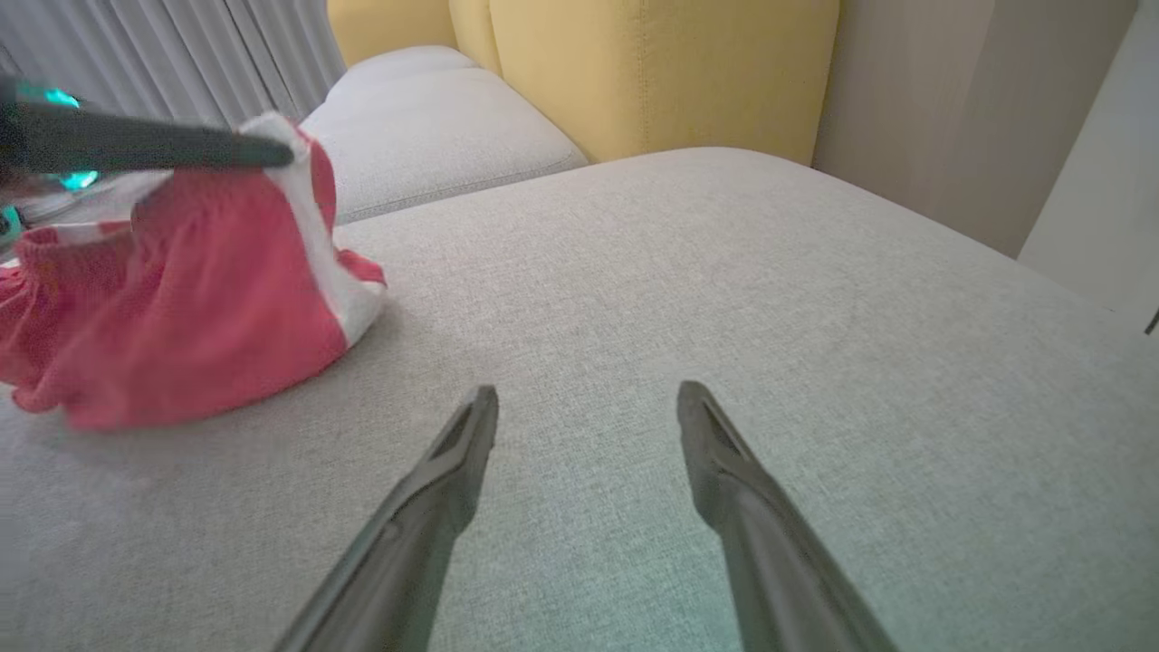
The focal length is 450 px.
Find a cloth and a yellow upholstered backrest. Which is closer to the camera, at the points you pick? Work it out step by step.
Cloth: at (200, 299), depth: about 18.1 cm
Yellow upholstered backrest: at (652, 72), depth: about 55.0 cm
Comparison: 18.1 < 55.0
Closer: cloth
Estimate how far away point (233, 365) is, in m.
0.20
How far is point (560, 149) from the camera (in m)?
0.64
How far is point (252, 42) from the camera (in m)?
2.65
